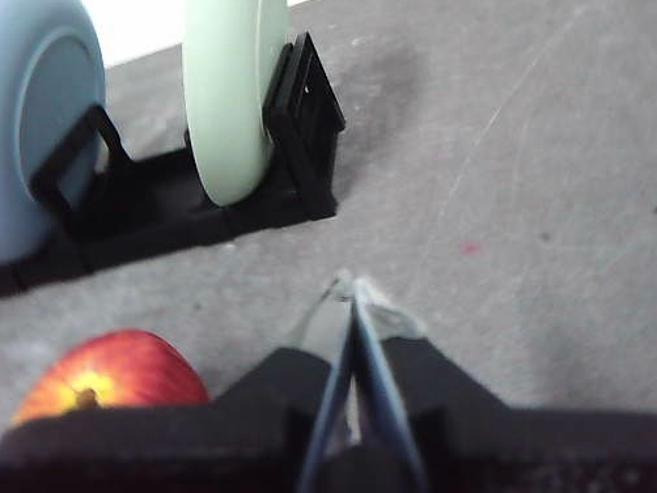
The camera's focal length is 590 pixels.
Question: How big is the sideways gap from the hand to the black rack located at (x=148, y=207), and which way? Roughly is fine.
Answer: Left by 6 inches

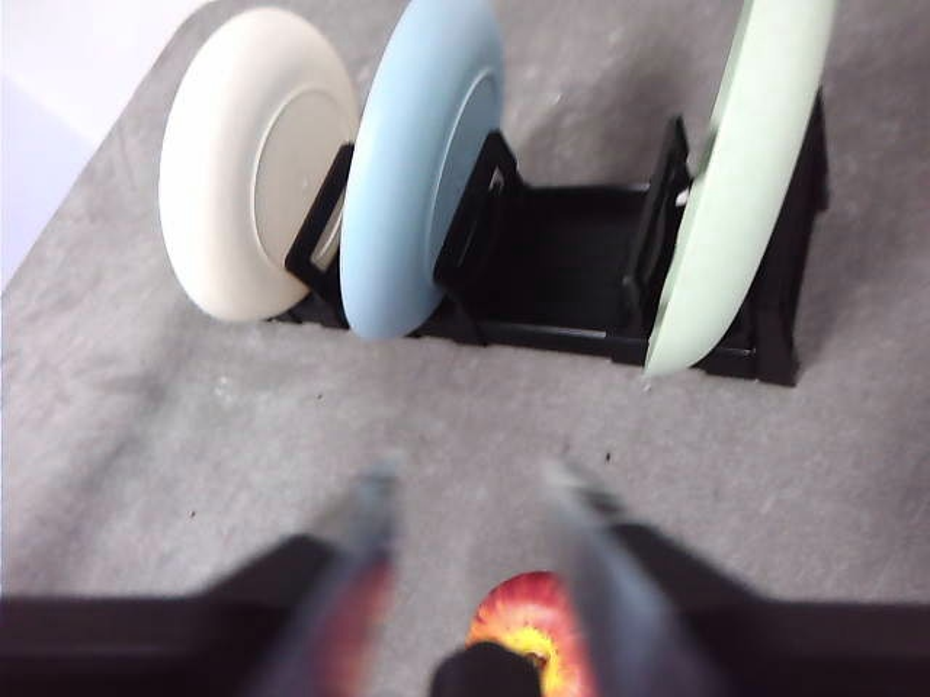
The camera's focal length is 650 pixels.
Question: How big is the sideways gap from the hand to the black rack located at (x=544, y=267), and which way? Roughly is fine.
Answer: Right by 2 inches

